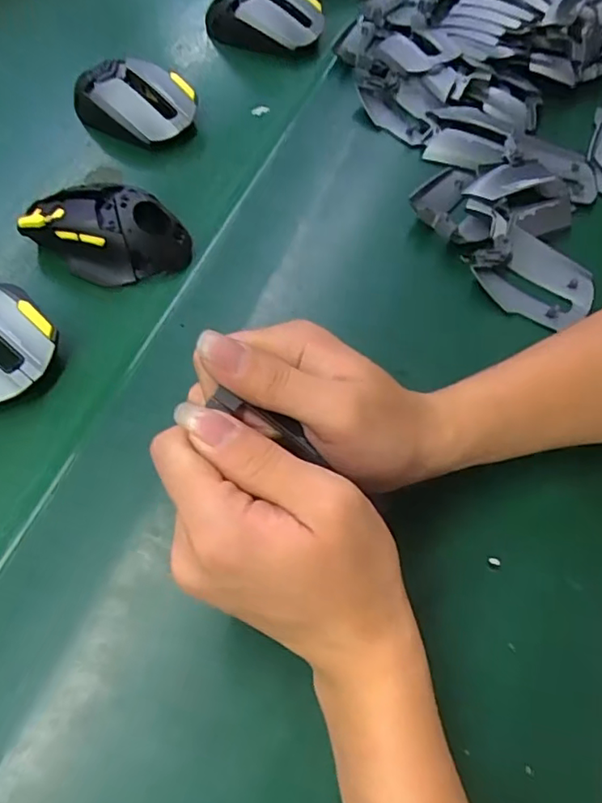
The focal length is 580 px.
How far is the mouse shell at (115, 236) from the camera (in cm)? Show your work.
Edges: (19, 233), (189, 233)
Physical size ≈ 11.7 cm
Size in the image = 189 - 19 = 170 px
Depth = focal length * physical size / size in the image = 580 * 11.7 / 170 = 39.9 cm
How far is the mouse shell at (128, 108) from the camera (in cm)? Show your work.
Edges: (75, 81), (194, 121)
Physical size ≈ 10.3 cm
Size in the image = sqrt((194 - 75)^2 + (121 - 81)^2) = 126 px
Depth = focal length * physical size / size in the image = 580 * 10.3 / 126 = 47.4 cm
